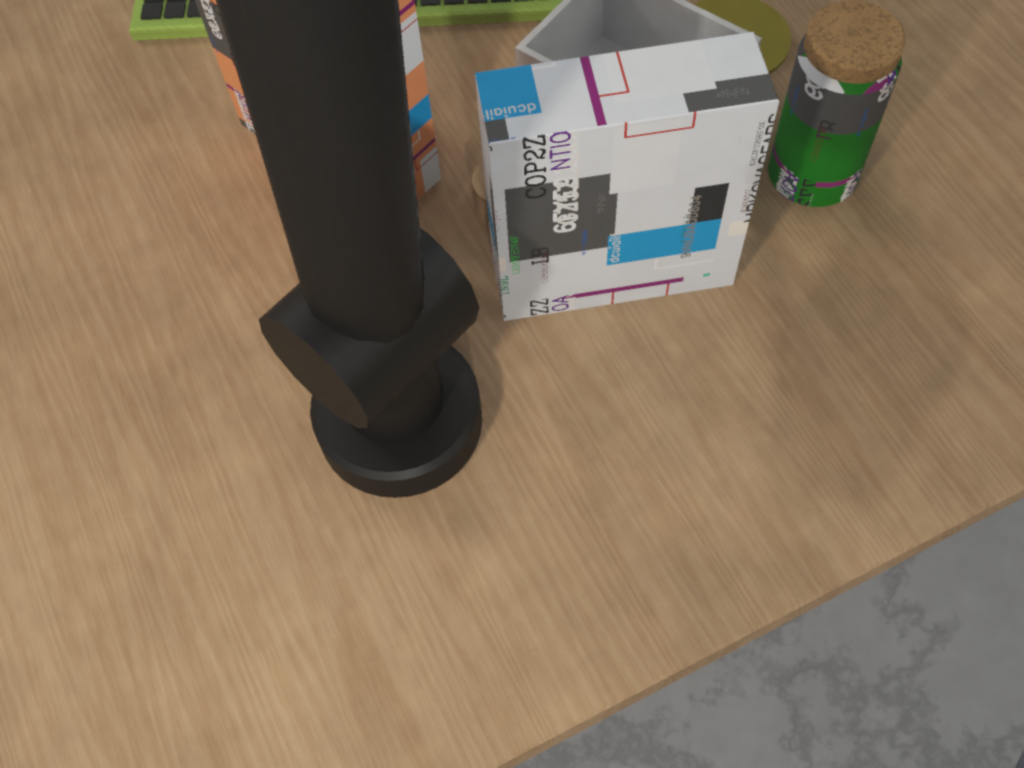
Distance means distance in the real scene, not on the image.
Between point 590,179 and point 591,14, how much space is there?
263 mm

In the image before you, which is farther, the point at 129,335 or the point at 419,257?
the point at 129,335

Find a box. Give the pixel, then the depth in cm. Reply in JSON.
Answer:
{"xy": [623, 171], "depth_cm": 62.5}

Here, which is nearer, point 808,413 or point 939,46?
point 808,413

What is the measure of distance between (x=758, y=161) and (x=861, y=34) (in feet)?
0.39

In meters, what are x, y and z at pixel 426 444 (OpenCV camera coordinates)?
(-0.053, 0.037, 0.666)

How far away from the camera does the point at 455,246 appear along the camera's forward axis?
30.66 inches

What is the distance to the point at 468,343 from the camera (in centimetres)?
74.0

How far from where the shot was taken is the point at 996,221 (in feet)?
2.53

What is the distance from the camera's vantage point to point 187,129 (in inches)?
33.14

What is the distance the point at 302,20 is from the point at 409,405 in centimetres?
30.9

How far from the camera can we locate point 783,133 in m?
0.74

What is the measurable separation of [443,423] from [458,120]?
28.0 cm

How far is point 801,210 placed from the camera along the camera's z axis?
782 millimetres

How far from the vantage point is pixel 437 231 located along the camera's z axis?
78.6 cm

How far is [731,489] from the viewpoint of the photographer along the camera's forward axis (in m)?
0.68

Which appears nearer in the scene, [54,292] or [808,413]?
[808,413]

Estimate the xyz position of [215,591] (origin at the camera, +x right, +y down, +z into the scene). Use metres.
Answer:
(-0.181, 0.127, 0.663)
